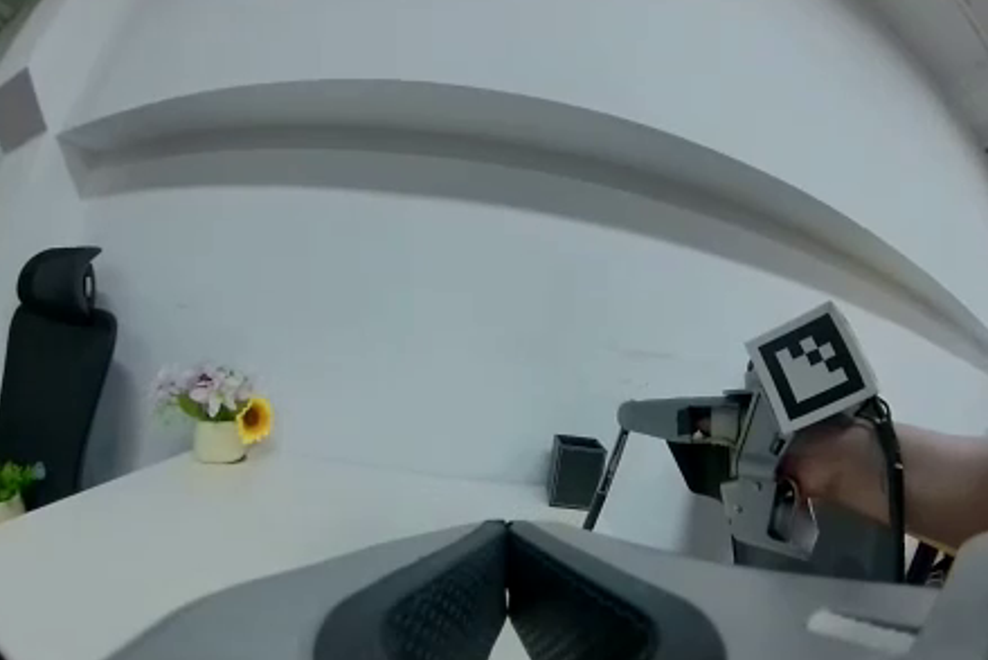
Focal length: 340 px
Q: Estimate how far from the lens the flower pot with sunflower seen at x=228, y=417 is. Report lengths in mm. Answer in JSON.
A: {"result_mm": 503}
